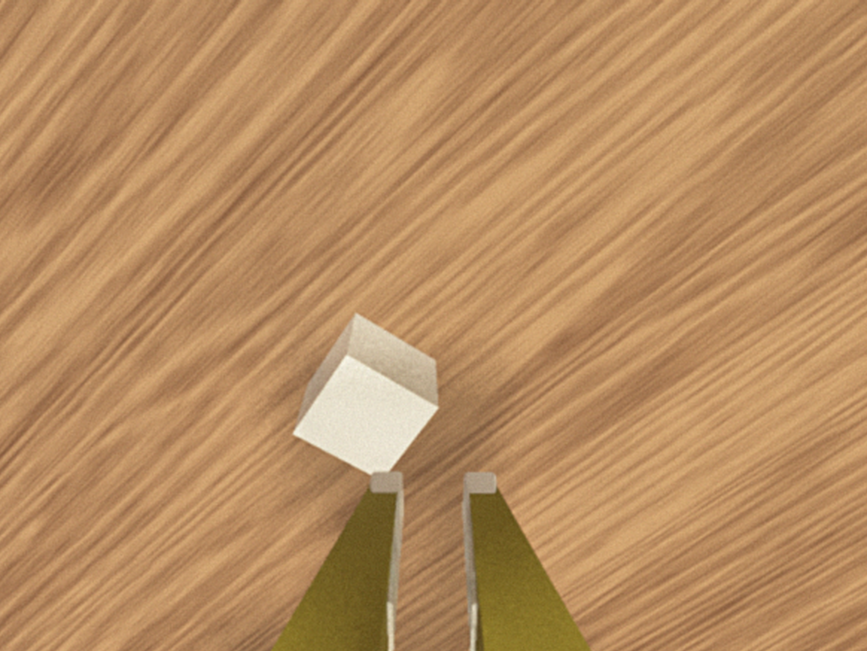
How far is the point at (224, 29) laterally from where the fingertips are?
(1) 5 cm left (2) 5 cm right
-> (1) 5 cm left
Horizontal alignment with the block requires moving which way, left or right?
(1) left (2) right
-> (1) left
Along the approach axis, how far is the block ahead of the jaws?
(1) 4 cm (2) 2 cm
-> (2) 2 cm
